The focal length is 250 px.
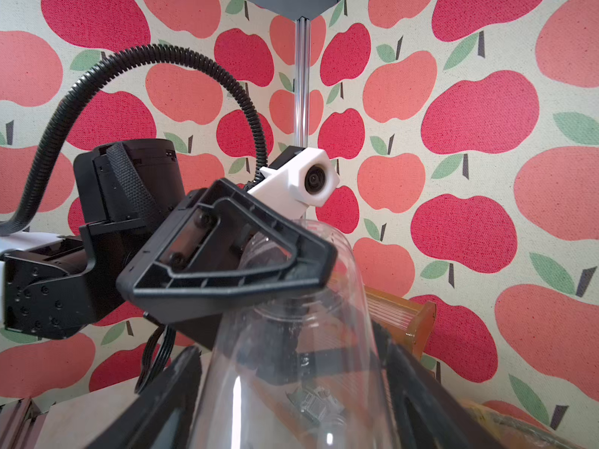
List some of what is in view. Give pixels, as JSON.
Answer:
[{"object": "glass", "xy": [298, 369]}]

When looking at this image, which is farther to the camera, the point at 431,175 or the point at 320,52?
the point at 320,52

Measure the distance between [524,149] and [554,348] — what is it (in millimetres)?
301

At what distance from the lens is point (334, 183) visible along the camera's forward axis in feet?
0.567

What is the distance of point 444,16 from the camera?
517 millimetres

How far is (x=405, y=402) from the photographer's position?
84 millimetres

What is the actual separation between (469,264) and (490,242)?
5.5cm

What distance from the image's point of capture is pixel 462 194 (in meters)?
0.510

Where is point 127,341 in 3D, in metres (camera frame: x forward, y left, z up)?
(0.683, 0.476, -0.301)

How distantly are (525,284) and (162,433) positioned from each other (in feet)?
1.830

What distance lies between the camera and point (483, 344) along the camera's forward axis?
1.615 feet

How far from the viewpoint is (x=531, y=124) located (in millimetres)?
423

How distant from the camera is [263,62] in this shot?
0.765m

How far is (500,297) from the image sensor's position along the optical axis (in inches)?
18.47

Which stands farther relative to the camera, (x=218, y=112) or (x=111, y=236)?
(x=218, y=112)

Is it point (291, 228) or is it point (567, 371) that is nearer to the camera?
point (291, 228)

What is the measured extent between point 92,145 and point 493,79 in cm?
84.1

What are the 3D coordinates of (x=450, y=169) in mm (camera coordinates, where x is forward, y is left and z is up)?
(524, -308, 107)
